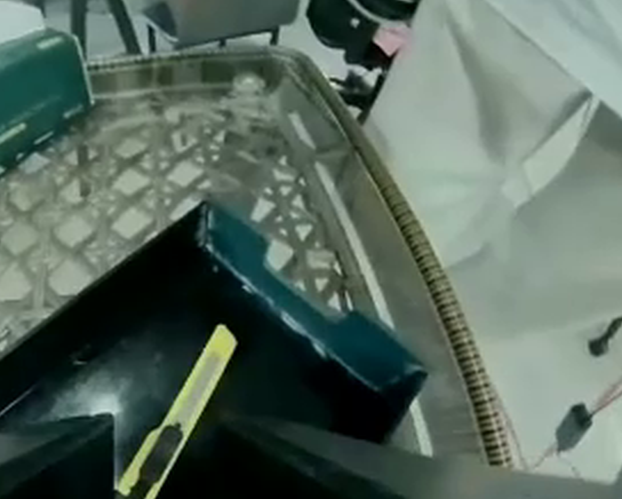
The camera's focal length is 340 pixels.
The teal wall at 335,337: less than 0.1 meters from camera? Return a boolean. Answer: False
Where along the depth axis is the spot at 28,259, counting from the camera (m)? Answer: 0.176 meters.
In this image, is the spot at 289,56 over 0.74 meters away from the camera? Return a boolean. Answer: False
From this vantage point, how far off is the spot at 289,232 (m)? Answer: 0.251 meters.
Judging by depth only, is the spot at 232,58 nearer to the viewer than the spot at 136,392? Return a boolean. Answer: False
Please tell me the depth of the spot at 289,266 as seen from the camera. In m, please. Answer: 0.235 meters.
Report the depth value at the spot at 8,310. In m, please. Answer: 0.154 meters.
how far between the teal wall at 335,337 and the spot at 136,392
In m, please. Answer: 0.104 meters.
